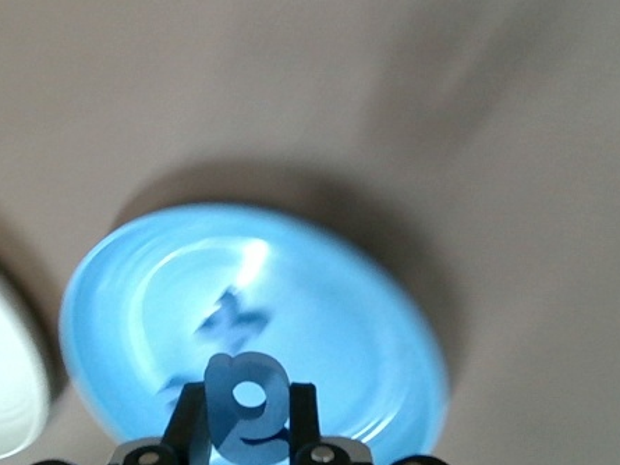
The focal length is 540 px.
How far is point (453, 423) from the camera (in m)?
0.27
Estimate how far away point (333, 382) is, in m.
0.27
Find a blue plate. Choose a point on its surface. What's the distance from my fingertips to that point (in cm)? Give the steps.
Where the fingertips would meet: pixel (249, 410), depth ≈ 16.4 cm
Blue plate: pixel (192, 281), depth ≈ 26.3 cm
Ahead = object depth - fingertip depth = 26.3 - 16.4 = 9.9 cm
Right of the fingertips ≈ -3.4 cm
Down from the fingertips ≈ -2.7 cm
Distance = √(ahead² + right² + down²) = √(9.9² + (-3.4)² + (-2.7)²) = 10.8 cm
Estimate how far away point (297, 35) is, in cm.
20.3
